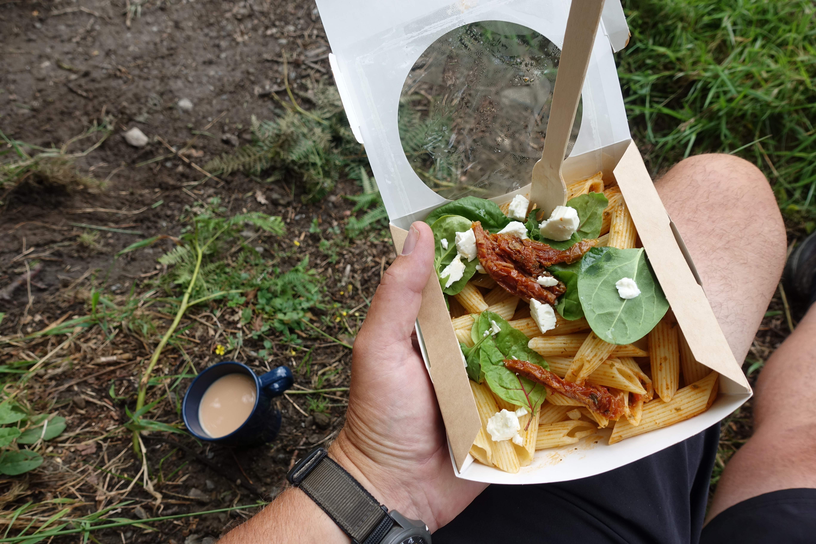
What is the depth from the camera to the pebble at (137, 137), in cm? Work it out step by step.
Edge pixels: (127, 130), (144, 146)
Physical span across the view ≈ 4.0 cm
Apparent span = sqrt((144 - 127)^2 + (146 - 130)^2) = 23 px
Focal length ≈ 540 px
Distance = focal length * physical span / apparent span = 540 * 4.0 / 23 = 93.9 cm
